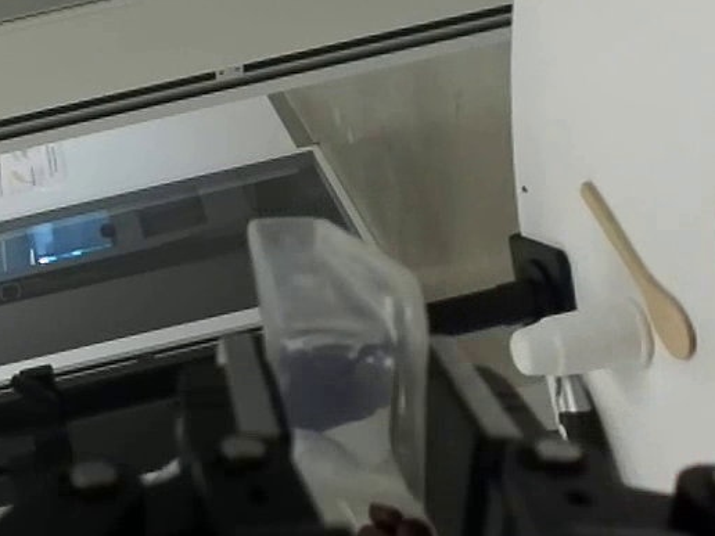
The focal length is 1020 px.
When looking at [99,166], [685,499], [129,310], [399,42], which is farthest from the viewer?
[99,166]

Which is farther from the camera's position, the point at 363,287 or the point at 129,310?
the point at 129,310

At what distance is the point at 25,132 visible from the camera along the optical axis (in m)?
1.558

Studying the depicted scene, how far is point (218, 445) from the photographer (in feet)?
0.414

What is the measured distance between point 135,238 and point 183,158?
40.7cm

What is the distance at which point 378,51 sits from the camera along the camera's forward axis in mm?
1707

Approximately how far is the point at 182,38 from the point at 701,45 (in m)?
1.183

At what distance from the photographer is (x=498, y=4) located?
5.818ft

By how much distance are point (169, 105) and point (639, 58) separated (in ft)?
3.734

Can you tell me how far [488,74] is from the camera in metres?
2.598

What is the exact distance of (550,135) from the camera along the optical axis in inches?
28.60

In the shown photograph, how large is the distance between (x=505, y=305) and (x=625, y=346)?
126 millimetres

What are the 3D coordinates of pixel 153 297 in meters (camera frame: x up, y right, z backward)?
(-0.088, -0.617, -3.038)

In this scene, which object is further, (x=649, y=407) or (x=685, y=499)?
(x=649, y=407)

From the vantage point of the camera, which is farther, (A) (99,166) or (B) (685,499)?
(A) (99,166)

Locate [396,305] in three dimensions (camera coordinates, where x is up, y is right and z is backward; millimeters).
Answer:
(-6, 6, -170)

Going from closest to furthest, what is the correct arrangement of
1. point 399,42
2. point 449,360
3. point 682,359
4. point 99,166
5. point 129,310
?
point 449,360 < point 682,359 < point 399,42 < point 129,310 < point 99,166

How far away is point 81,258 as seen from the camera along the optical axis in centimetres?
314.6

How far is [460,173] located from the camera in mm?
2826

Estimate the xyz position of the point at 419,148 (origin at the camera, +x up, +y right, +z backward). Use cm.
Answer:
(33.6, 16.2, -296.6)

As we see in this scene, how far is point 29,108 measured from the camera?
5.133 feet

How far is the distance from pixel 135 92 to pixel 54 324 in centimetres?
148.7

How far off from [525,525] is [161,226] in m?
3.234
